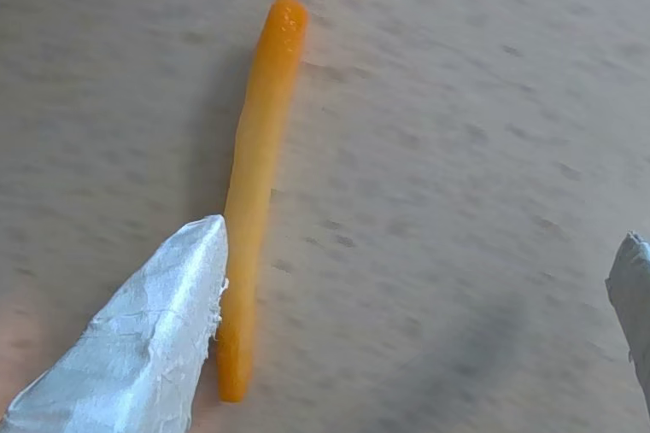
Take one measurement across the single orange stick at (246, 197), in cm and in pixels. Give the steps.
Real span ≈ 1.0 cm
Edges: (227, 194), (269, 201)
Apparent span = √((269 − 227)² + (201 − 194)²) = 43 px
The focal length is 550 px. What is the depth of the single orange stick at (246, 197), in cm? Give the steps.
Depth = focal length × real span ÷ apparent span = 550 × 1.0 ÷ 43 = 12.8 cm
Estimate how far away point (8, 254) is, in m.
0.136
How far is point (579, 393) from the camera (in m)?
0.150
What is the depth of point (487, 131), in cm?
13.2
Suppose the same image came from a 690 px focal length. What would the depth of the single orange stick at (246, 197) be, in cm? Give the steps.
Depth = focal length × real span ÷ apparent span = 690 × 1.0 ÷ 43 = 16.0 cm
